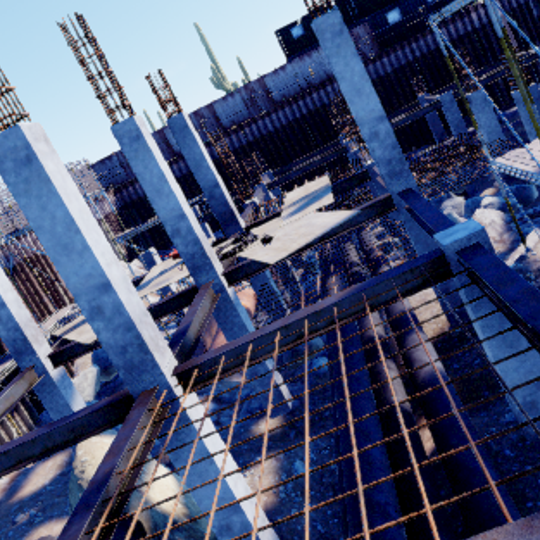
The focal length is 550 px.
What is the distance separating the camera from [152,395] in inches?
317

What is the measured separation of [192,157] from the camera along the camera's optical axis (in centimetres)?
1726

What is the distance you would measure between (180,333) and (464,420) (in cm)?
507

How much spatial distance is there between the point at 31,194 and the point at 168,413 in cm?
365

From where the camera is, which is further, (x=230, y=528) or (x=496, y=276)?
(x=230, y=528)

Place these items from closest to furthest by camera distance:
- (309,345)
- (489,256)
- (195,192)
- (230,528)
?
(489,256), (230,528), (309,345), (195,192)

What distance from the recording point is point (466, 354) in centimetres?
1232

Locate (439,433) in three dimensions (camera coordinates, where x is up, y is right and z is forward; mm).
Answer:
(-2503, 2636, 8712)

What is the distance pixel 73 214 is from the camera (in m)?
7.72

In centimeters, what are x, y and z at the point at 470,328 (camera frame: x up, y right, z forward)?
(-131, 466, 1282)

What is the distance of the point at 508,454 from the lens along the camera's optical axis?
8493 mm

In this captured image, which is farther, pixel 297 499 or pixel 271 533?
pixel 297 499

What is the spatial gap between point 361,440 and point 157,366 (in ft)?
10.4

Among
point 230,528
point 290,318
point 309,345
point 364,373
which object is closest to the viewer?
point 290,318

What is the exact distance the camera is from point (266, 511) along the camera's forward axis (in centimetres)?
1182

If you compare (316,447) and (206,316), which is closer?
(206,316)

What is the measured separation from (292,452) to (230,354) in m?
5.89

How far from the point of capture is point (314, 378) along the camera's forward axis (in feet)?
52.4

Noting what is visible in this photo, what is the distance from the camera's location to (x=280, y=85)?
1472 inches

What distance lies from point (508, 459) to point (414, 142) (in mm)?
30084

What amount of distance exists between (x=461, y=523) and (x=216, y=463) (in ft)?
11.9

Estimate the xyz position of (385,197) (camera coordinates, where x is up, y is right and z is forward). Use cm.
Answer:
(169, 265, 1241)

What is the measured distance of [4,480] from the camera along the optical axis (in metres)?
17.1
